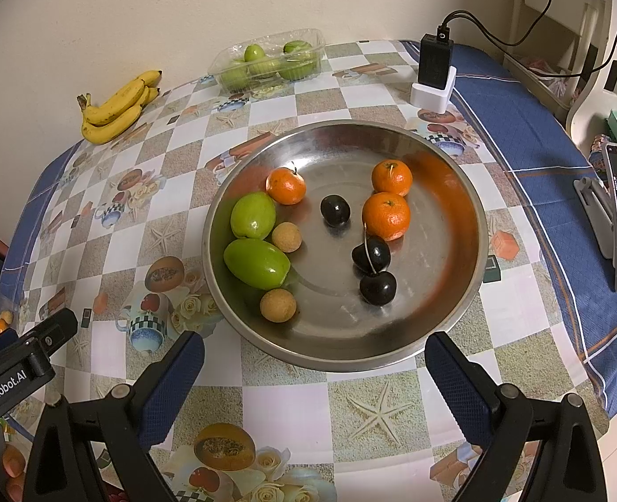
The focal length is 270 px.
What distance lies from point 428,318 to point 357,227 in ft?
0.330

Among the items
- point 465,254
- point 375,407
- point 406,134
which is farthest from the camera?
point 406,134

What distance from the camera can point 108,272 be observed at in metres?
0.270

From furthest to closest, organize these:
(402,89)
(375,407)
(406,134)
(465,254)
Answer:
1. (402,89)
2. (406,134)
3. (465,254)
4. (375,407)

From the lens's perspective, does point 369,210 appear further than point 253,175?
No

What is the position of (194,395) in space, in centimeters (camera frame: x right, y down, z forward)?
(-9.6, 12.1, 19.0)

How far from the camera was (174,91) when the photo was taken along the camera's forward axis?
0.465 meters

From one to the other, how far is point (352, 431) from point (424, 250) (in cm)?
15.5

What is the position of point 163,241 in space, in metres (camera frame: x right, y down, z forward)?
(-0.161, -0.012, 0.272)

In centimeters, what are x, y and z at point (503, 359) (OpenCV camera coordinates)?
(15.4, 8.4, 16.0)

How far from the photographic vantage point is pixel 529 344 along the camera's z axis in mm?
158

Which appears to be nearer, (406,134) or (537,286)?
(537,286)

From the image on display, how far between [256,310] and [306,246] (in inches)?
2.80

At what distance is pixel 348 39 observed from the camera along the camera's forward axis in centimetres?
42.5

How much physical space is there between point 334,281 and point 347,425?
0.372 ft

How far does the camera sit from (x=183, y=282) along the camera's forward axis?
9.57 inches

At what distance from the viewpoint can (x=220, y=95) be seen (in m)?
0.402

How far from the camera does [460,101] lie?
0.304 metres

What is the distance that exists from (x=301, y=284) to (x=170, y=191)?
21.5 cm

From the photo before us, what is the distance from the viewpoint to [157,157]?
0.348 m

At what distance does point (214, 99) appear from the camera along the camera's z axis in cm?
39.5

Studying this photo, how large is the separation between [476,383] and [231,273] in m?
0.194

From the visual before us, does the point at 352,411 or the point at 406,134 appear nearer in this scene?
the point at 352,411
